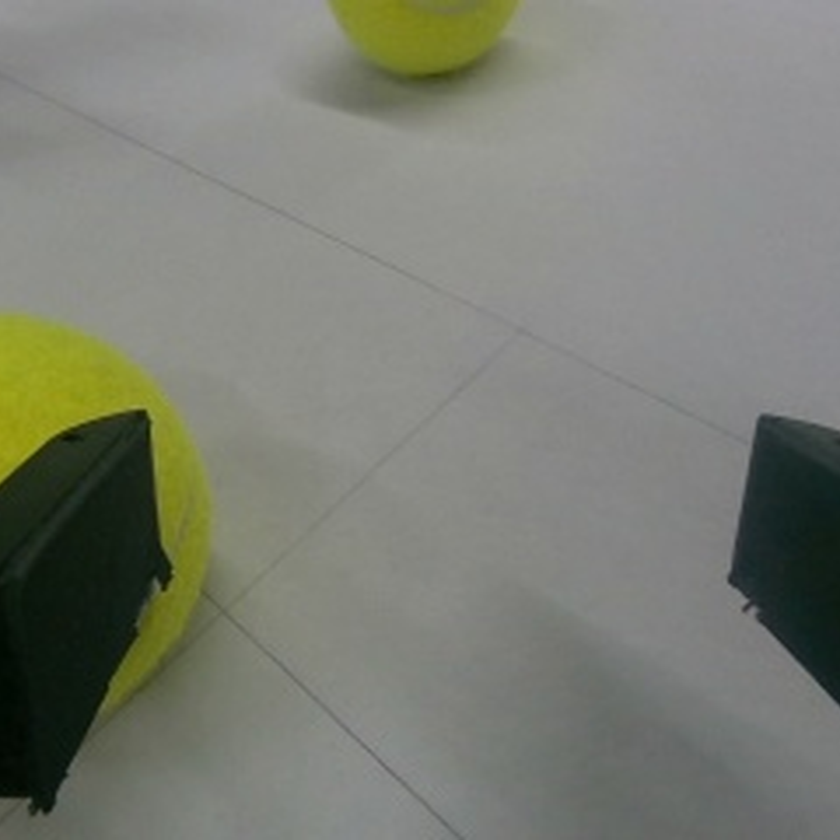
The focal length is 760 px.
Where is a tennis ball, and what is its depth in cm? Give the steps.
Position in the image: (421, 36)
Endpoints: (348, 38), (498, 38)
Span in pixels = 498 - 348 = 150 px
Real span ≈ 4.9 cm
Distance from the camera = focal length · real span / span in pixels = 760 · 4.9 / 150 = 24.8 cm
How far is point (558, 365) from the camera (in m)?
0.172
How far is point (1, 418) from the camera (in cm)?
9.9
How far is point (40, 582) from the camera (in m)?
0.065
